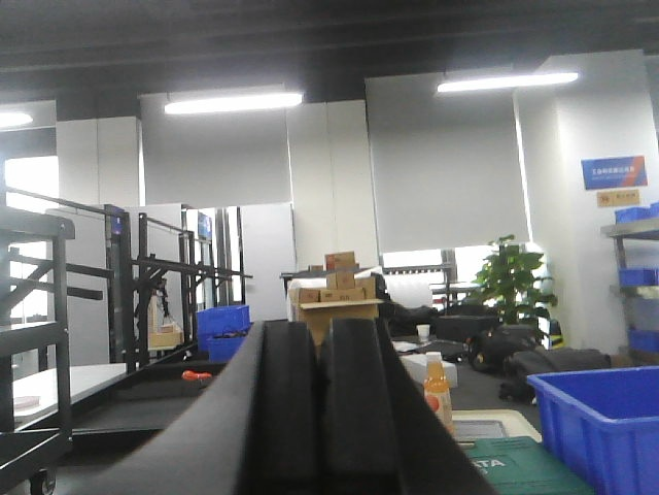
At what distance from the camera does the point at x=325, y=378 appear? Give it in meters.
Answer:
0.096 m
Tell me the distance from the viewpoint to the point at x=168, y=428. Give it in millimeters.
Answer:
84 mm
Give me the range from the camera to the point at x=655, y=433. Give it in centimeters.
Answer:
79.3 cm
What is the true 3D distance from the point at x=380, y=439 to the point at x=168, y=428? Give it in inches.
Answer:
1.4 in
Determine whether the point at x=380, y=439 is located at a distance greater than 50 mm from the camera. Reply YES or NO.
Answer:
YES
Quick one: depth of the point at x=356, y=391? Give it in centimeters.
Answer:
9.1 cm
